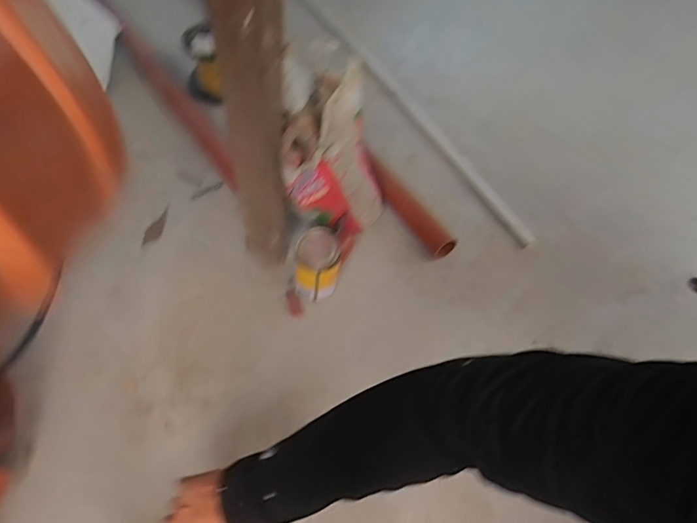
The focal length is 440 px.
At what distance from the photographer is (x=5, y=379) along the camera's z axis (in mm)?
674

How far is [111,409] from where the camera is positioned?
2.214ft

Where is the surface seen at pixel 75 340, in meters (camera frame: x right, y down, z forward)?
(-0.476, 0.137, 0.729)

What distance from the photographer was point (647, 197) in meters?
1.059

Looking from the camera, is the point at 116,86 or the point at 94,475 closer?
the point at 94,475

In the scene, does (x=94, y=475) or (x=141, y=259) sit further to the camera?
(x=141, y=259)

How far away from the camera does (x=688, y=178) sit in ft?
3.032

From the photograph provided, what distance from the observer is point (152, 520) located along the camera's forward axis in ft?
1.938

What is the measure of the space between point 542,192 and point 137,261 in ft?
3.321

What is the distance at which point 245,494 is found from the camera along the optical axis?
1.415 feet

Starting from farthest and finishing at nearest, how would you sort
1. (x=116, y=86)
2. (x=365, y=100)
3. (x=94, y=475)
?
(x=365, y=100) > (x=116, y=86) > (x=94, y=475)

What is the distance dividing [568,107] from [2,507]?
113.3 cm

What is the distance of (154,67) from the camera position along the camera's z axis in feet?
4.048

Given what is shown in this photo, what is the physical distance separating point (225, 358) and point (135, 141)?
66.7 cm

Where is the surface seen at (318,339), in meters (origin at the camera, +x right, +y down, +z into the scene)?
(-0.056, 0.142, 0.789)

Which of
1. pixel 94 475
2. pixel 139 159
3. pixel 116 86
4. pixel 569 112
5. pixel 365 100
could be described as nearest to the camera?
pixel 94 475

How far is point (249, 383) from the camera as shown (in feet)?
2.354

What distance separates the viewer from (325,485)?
1.383ft

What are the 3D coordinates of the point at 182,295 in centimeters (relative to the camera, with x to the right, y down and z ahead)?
(-30.9, 6.4, 79.4)

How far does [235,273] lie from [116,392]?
0.936ft

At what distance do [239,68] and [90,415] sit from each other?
570 mm

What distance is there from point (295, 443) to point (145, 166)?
83.3 centimetres

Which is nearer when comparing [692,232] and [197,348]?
[197,348]
